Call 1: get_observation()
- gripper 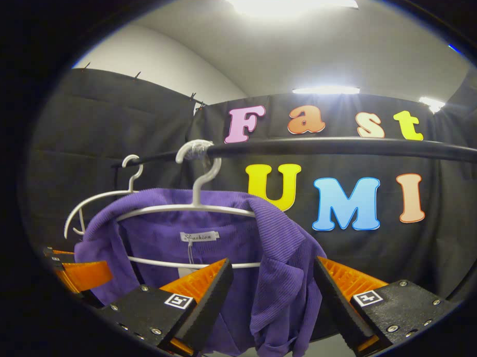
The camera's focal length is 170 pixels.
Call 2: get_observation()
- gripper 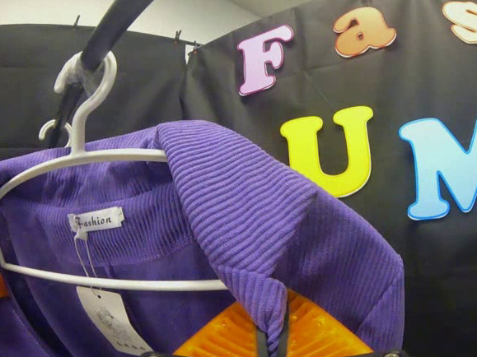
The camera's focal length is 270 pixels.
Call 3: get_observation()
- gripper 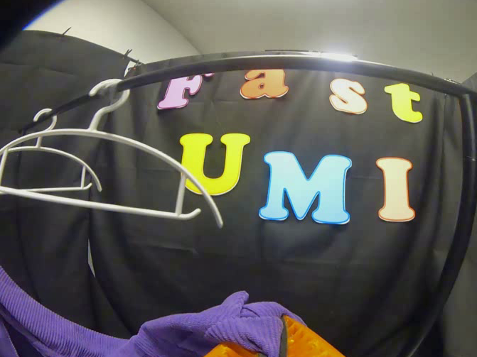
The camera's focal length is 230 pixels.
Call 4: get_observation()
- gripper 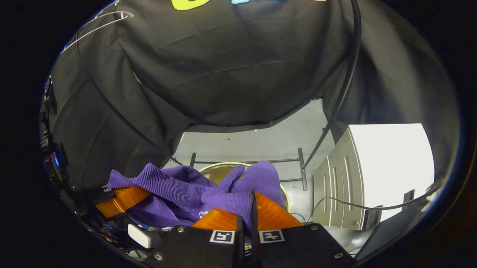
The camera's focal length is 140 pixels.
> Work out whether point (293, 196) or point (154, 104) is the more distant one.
point (154, 104)
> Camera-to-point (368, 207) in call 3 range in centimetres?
87.2
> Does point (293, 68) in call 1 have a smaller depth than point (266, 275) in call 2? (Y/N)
N
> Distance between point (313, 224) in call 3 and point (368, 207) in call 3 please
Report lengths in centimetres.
26.4
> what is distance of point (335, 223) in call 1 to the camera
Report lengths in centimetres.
75.1
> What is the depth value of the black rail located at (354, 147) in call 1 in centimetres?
11.0
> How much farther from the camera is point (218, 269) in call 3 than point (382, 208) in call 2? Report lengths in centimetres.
21.0
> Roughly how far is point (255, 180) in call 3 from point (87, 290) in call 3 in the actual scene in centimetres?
111.4
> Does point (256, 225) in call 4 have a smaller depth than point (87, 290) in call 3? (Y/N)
Y
